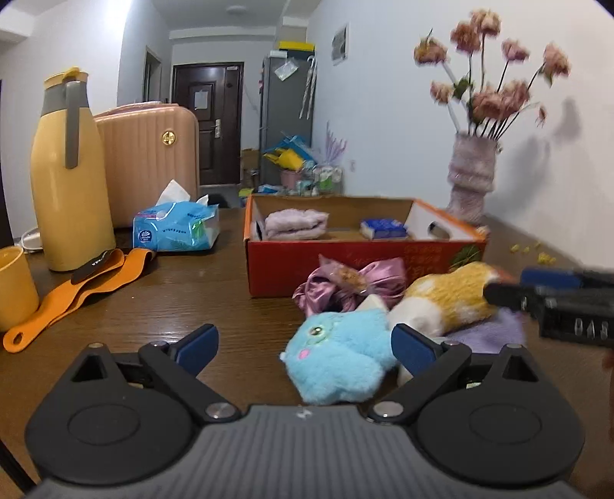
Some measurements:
What's the depth of the blue pack seen at (384,228) in this frame (inches)? No need to be exact.
Answer:
19 inches
Which is closest to the camera between the light blue plush seen at (338,357) and the pink satin bow seen at (345,288)?
Answer:
the light blue plush
How far away from the viewer does the yellow-and-white plush seen at (449,303) sit (inches)? No need to be exact.
Answer:
9 inches
What's the depth to the folded pink towel seen at (296,223) (inches)? No need to be exact.
Answer:
18 inches
